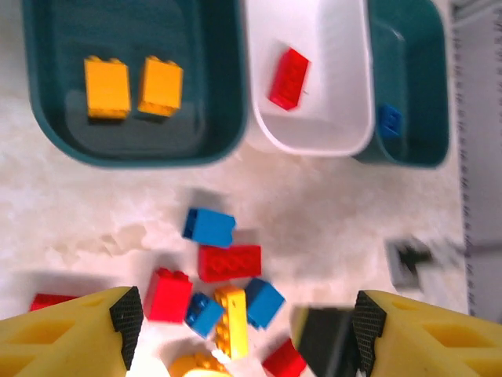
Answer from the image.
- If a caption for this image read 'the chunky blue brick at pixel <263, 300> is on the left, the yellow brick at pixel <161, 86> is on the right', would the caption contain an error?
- Yes.
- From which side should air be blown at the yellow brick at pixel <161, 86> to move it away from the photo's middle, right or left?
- Right.
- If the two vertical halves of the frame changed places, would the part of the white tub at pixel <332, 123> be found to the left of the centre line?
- Yes.
